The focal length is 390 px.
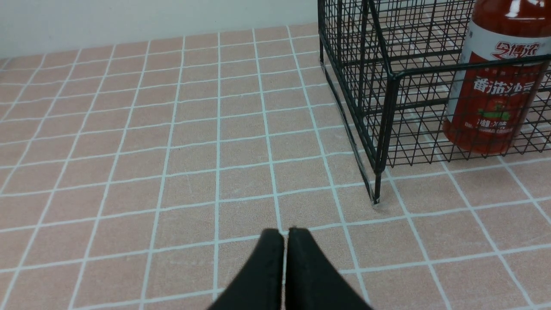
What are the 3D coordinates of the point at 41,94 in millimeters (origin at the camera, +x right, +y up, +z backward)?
(-281, 78, -468)

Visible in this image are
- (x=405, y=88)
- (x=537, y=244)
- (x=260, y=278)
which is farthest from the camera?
(x=405, y=88)

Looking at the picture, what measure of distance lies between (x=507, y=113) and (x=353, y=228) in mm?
145

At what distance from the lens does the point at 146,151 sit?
1.232 feet

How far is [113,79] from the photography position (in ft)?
1.591

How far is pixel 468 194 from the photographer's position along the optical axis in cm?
30.7

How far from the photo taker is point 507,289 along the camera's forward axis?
247 mm

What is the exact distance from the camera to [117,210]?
32.1 cm

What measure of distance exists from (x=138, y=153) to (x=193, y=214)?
10.4cm

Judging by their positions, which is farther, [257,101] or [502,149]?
[257,101]

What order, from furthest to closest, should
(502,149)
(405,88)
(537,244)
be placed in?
(405,88)
(502,149)
(537,244)

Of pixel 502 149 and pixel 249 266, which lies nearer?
pixel 249 266

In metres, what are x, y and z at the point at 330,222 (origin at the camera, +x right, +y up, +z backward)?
(0.041, -0.048, -0.296)

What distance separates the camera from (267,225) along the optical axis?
0.299 m

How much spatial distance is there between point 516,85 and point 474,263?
0.129 meters

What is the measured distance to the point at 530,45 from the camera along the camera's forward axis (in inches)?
10.04

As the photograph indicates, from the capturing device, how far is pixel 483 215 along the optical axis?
0.291m

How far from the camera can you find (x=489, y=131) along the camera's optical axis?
1.014 ft

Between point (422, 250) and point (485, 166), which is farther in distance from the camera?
point (485, 166)

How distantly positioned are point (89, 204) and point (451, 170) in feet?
1.002

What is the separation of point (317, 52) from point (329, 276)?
0.444m

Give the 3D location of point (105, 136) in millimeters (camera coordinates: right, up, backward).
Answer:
(-175, 24, -398)

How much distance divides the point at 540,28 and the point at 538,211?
0.132 meters
